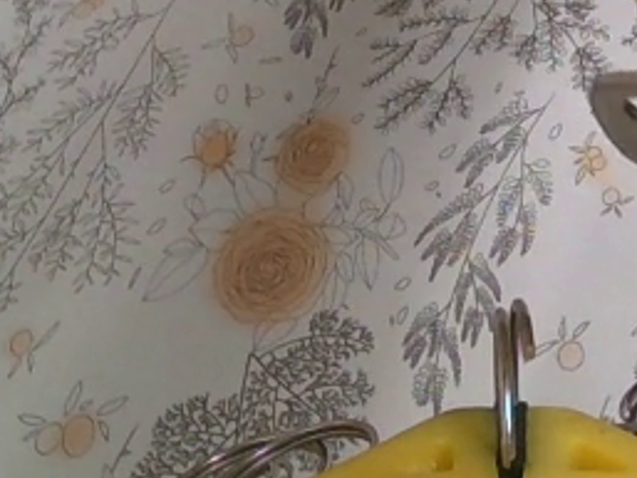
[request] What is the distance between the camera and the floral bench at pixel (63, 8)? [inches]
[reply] 16.3
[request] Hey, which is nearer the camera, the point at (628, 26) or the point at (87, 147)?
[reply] point at (628, 26)
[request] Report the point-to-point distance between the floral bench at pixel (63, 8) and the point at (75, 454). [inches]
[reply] 7.3
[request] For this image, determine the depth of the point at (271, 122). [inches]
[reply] 13.9
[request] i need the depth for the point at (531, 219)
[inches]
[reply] 11.9
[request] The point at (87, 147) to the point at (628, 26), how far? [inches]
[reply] 8.0
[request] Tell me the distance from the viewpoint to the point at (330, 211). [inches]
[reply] 13.0
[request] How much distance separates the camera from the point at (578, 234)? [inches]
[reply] 11.6
